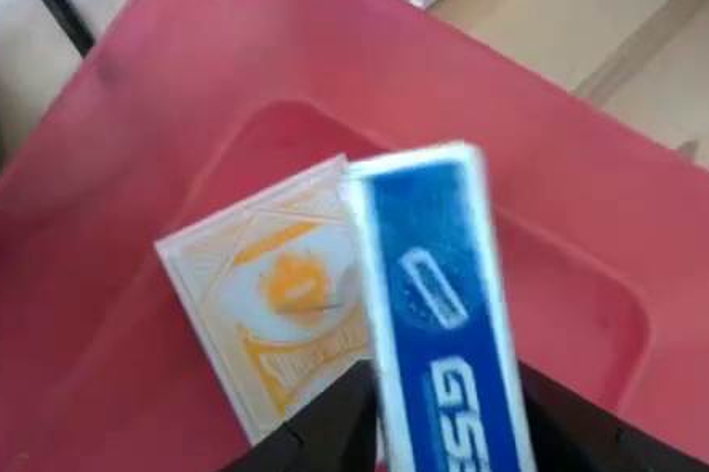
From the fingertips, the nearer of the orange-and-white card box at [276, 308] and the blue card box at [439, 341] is the blue card box.
